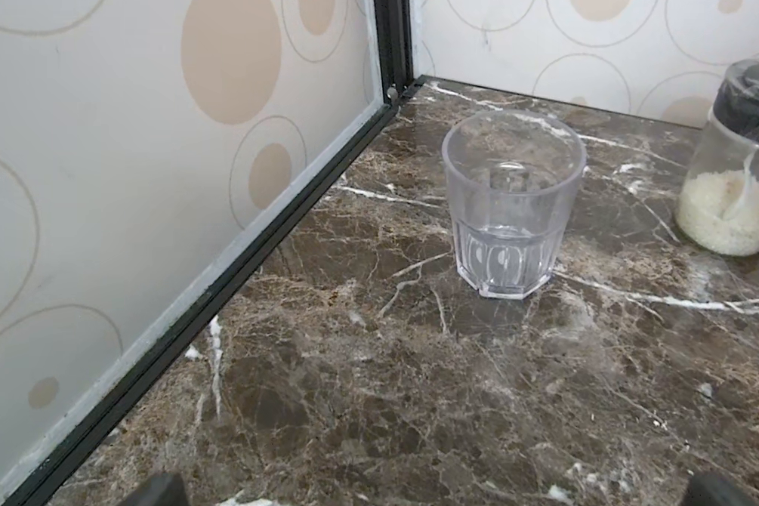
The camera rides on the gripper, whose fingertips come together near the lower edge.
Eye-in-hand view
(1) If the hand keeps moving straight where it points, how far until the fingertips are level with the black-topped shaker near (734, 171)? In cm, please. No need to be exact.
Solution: Roughly 24 centimetres.
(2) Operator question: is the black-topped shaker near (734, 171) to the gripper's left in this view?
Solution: No
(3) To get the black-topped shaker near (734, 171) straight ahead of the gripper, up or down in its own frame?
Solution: Down.
